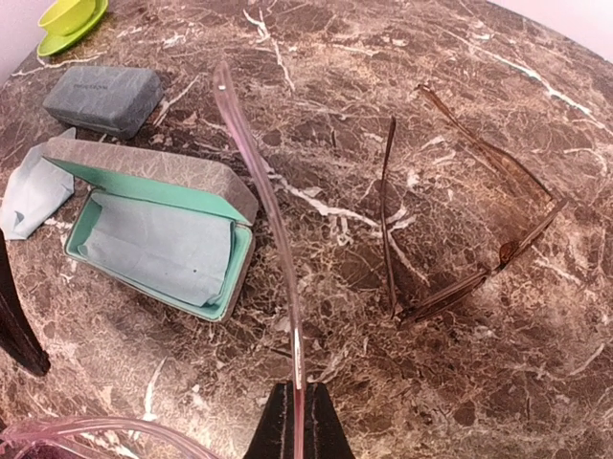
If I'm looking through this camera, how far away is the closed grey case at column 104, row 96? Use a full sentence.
The camera sees the closed grey case at column 104, row 96 at a depth of 26.5cm.
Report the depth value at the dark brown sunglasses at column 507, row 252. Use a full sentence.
The dark brown sunglasses at column 507, row 252 is at a depth of 20.1cm.
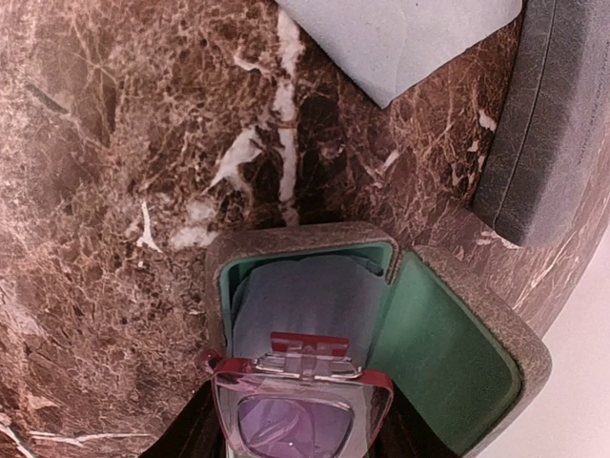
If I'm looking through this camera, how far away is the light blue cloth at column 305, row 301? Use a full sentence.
The camera sees the light blue cloth at column 305, row 301 at a depth of 10.5cm.
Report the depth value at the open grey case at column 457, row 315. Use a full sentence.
The open grey case at column 457, row 315 is at a depth of 8.2cm.
